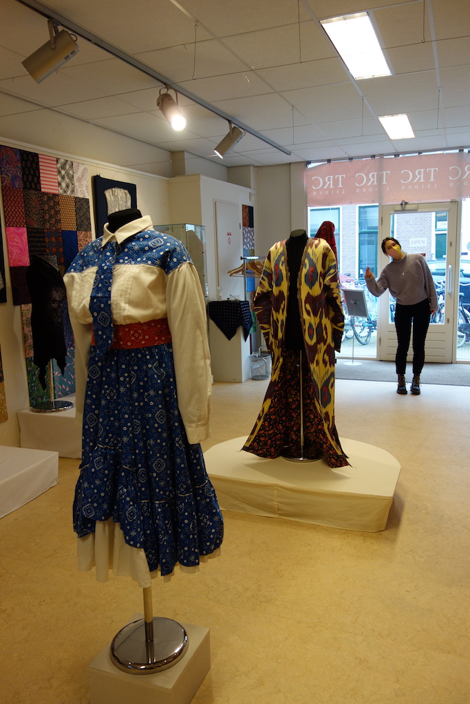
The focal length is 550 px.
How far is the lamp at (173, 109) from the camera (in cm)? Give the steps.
Endpoints: (162, 88), (178, 131)
Actual size ~ 32.7 cm
Size in the image = sqrt((178 - 162)**2 + (131 - 88)**2) = 46 px
Depth = focal length * actual size / size in the image = 550 * 32.7 / 46 = 391.0 cm
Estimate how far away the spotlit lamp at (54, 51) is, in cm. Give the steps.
Endpoints: (67, 31), (33, 79)
Actual size ~ 30.4 cm
Size in the image = sqrt((67 - 33)**2 + (79 - 31)**2) = 59 px
Depth = focal length * actual size / size in the image = 550 * 30.4 / 59 = 283.4 cm
